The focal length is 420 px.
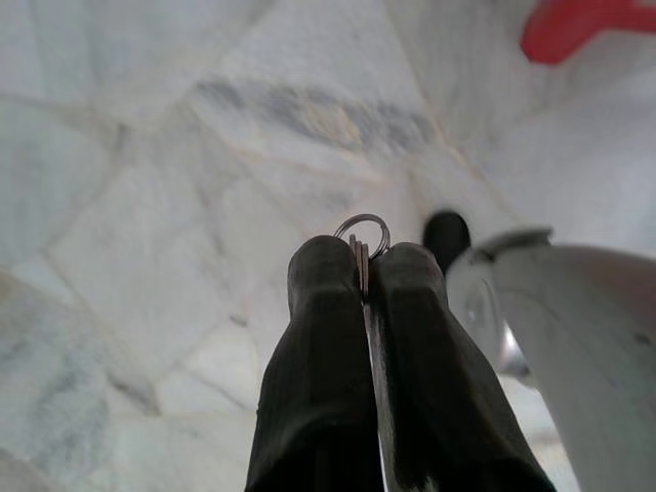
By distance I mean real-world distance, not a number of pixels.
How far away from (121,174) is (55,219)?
7.18 inches

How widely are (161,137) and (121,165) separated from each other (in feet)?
0.32

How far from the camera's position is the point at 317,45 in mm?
658

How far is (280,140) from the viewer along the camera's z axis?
0.68m

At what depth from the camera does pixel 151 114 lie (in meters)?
0.73

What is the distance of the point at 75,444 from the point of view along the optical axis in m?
0.81

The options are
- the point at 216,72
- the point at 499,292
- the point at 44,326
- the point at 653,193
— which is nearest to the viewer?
the point at 499,292

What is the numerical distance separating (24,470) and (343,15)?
106.7cm

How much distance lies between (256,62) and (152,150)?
242 millimetres

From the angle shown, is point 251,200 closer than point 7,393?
Yes

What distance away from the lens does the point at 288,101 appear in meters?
0.67

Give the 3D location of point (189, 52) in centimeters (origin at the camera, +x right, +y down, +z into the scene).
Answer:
(-24.0, -33.1, 70.5)

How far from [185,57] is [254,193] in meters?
0.27

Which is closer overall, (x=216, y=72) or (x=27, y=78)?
(x=216, y=72)

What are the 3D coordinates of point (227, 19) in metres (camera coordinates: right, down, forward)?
(-0.171, -0.378, 0.687)

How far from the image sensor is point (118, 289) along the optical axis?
76.6 centimetres

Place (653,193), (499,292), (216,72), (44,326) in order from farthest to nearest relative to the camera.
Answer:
(44,326), (216,72), (653,193), (499,292)

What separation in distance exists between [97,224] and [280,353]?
828mm

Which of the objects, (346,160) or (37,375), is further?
(37,375)

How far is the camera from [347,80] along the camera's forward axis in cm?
65.2

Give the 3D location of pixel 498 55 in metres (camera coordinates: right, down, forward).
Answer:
(0.250, -0.280, 0.604)

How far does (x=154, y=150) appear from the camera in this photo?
0.73 m

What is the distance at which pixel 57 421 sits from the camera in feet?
2.69
